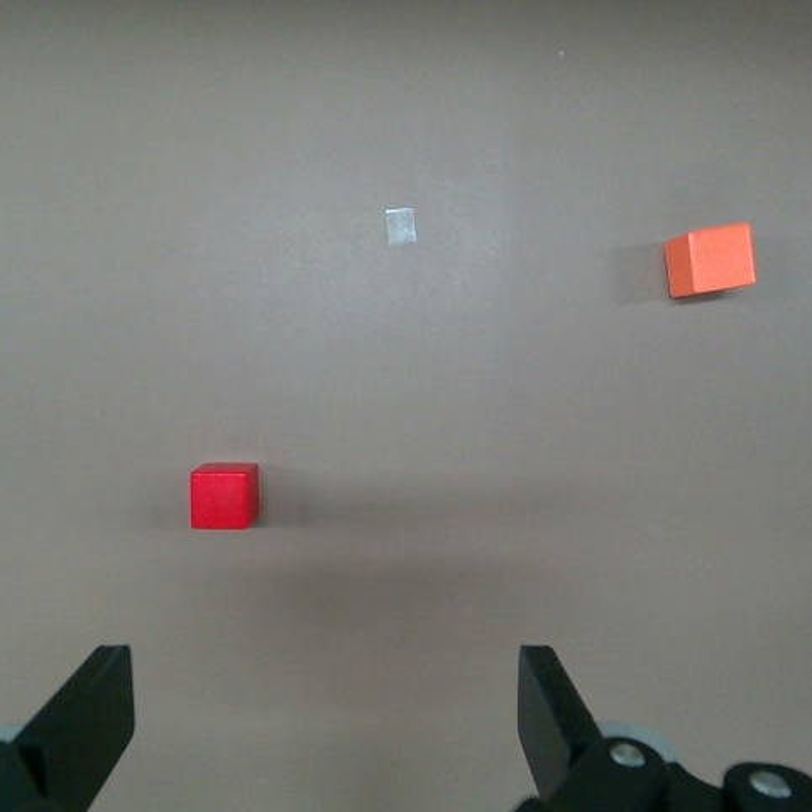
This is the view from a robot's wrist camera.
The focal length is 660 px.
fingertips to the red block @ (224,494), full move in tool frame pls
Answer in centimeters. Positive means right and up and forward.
(-10.9, -3.7, 36.9)
